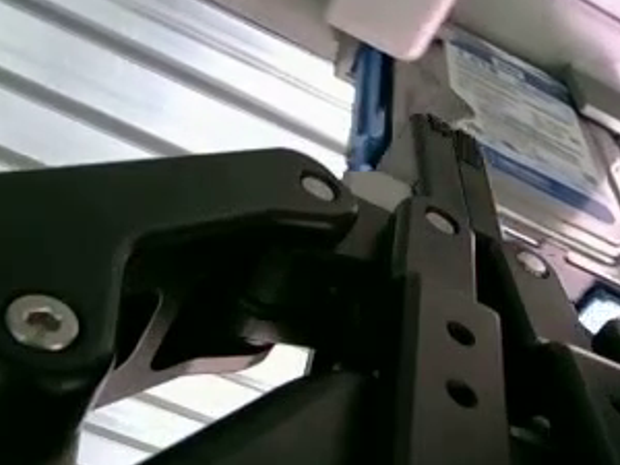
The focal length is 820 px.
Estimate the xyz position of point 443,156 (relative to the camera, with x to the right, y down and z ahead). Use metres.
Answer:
(0.025, -0.014, 0.148)

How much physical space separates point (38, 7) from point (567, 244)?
0.253 metres

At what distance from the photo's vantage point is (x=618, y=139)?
1.047ft

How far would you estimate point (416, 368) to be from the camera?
0.084 metres

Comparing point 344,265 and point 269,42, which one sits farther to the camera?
point 269,42

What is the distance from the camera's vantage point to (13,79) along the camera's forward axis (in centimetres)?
38.0

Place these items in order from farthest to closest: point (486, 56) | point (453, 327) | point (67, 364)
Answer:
point (486, 56), point (453, 327), point (67, 364)

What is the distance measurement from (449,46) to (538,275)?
201 millimetres

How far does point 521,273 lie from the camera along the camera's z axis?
11.9 centimetres

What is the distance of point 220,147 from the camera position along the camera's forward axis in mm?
389

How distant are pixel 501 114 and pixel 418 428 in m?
0.215

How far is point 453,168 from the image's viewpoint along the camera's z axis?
14.6cm

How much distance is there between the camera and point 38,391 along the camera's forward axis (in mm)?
72

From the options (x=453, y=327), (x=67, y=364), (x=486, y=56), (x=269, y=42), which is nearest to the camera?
(x=67, y=364)

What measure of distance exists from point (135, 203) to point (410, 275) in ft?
0.111

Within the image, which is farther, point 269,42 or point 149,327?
point 269,42

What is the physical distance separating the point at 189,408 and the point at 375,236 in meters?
0.387

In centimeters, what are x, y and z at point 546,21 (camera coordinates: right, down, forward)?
(9.8, -8.8, 33.1)

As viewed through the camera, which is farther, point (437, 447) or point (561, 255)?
point (561, 255)

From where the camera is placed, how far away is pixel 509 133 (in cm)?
26.6

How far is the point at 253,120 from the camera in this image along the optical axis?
0.379m

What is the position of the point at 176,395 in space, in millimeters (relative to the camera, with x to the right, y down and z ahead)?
(-76, 94, 480)
